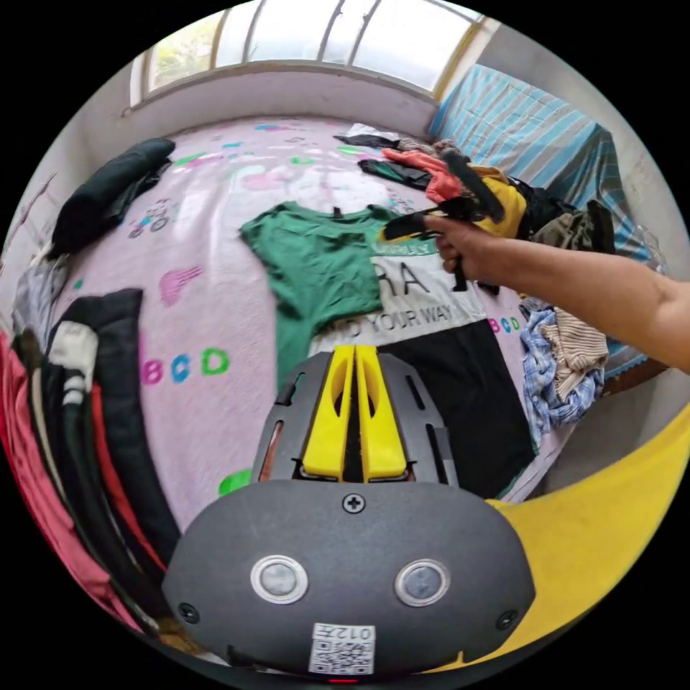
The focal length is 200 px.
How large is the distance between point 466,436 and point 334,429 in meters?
0.343

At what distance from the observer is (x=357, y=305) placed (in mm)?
325

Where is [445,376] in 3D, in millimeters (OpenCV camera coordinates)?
(177, 47, 339)

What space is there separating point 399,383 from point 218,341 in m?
0.272

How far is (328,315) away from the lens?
29.9 cm

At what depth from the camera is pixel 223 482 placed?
0.638 feet

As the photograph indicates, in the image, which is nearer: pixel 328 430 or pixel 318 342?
pixel 328 430

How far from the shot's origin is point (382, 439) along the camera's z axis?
0.071 m

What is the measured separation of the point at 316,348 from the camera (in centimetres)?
29.1

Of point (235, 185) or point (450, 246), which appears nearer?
point (450, 246)

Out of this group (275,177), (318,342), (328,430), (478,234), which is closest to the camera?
(328,430)

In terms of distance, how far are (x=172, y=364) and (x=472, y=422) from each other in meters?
0.514

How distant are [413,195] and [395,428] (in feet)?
2.599

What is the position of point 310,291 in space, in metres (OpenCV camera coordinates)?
(-0.062, -0.095, 0.308)

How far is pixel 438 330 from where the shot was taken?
0.366m

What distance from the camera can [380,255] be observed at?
38.5 cm

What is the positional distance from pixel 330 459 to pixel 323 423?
0.016 meters

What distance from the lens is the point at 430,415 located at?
78mm

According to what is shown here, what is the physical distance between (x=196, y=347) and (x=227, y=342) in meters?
0.050

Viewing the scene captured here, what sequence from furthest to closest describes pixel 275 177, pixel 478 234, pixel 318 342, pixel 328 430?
pixel 275 177
pixel 318 342
pixel 478 234
pixel 328 430

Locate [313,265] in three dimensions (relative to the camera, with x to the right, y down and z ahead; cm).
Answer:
(-6.2, -14.9, 32.9)

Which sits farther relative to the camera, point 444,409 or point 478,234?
point 444,409

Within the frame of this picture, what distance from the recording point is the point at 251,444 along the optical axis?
0.750 feet
